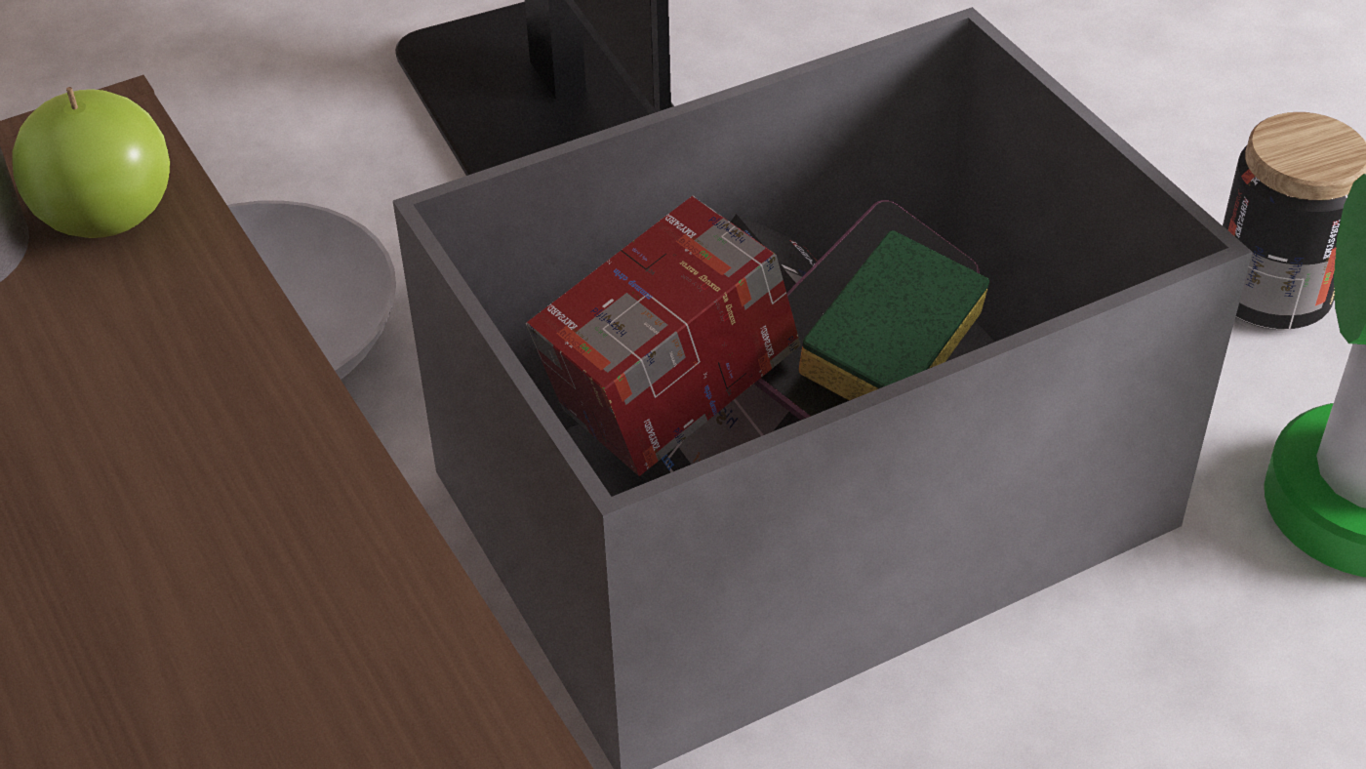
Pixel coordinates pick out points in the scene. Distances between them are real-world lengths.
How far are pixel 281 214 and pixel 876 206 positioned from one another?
0.43 m

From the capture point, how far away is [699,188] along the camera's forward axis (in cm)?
113.6

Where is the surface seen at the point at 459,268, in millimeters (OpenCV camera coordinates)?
(-128, -66, 1084)

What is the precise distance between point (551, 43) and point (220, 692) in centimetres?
82.9

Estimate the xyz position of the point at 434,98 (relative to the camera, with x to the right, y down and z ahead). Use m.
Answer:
(-0.190, -0.219, 1.456)

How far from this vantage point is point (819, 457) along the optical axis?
92.9cm

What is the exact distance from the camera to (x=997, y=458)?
1007mm

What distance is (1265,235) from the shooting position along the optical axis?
4.001 feet

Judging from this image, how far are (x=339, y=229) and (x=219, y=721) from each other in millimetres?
674

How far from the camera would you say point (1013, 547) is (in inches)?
42.28

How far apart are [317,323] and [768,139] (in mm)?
350

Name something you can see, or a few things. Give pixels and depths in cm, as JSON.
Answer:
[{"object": "sponge", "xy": [893, 319], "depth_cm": 101.5}, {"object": "monitor", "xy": [539, 74], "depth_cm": 147.4}]

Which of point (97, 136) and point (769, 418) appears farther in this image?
point (769, 418)

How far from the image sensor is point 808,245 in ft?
3.99

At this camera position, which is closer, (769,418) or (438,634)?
(438,634)

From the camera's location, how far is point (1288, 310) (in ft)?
4.11

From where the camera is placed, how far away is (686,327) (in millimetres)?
961

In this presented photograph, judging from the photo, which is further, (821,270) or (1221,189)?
(1221,189)
